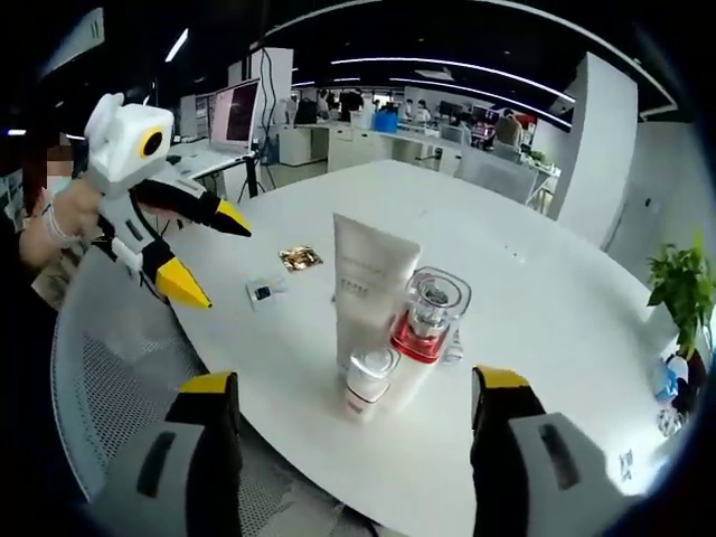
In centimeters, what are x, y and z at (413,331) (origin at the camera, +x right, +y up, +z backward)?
(3.7, -4.1, -14.4)

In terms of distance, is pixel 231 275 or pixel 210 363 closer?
pixel 210 363

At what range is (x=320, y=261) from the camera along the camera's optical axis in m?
0.417

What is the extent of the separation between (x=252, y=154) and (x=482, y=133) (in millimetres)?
4561

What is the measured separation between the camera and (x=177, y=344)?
0.823 feet

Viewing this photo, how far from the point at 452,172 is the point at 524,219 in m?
1.593

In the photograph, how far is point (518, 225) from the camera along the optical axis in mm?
644

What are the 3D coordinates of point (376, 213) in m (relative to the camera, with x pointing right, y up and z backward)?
(0.053, 0.142, -0.592)

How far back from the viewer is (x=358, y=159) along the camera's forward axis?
2690 mm

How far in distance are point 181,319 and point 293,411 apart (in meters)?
0.224

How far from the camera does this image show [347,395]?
0.183m

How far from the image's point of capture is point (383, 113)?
2.413 meters

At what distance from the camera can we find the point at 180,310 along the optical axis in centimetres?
29.3

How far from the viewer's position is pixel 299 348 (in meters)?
0.274

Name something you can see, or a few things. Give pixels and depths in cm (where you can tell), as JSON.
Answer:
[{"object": "bench", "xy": [582, 324]}, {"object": "tube", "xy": [369, 285], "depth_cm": 15.4}, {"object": "bottle", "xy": [431, 307], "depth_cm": 13.1}]

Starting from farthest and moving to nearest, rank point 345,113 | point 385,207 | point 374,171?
1. point 345,113
2. point 374,171
3. point 385,207

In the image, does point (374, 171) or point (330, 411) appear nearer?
point (330, 411)

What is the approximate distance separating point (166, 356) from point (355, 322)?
280mm
